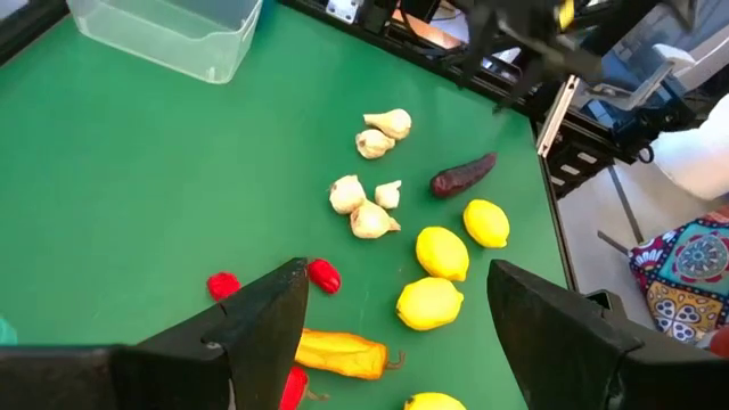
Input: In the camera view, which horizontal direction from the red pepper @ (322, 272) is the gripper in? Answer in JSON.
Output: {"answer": "right"}
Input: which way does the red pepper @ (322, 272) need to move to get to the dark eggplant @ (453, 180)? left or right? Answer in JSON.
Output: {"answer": "right"}
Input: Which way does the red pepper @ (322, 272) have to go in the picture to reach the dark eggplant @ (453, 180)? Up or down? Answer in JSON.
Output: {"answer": "up"}
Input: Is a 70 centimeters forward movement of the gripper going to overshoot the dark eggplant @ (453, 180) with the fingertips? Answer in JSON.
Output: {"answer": true}
